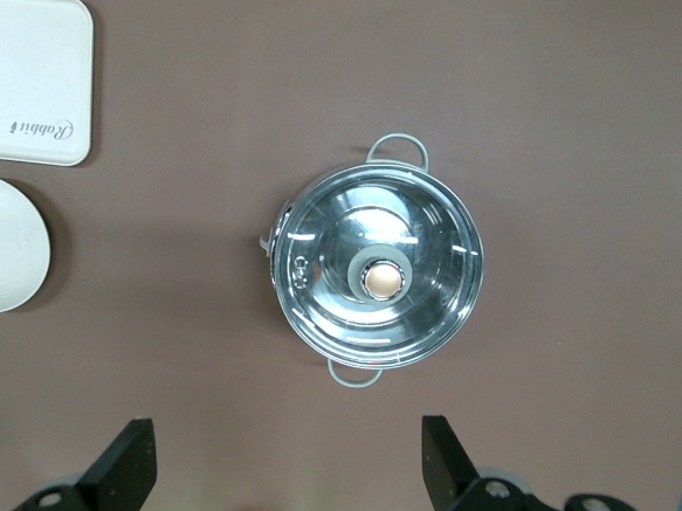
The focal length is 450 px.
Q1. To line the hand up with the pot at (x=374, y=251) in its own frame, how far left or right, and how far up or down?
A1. right by 7.4 cm / up by 3.1 cm

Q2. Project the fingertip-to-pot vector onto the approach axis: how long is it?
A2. 32.5 cm

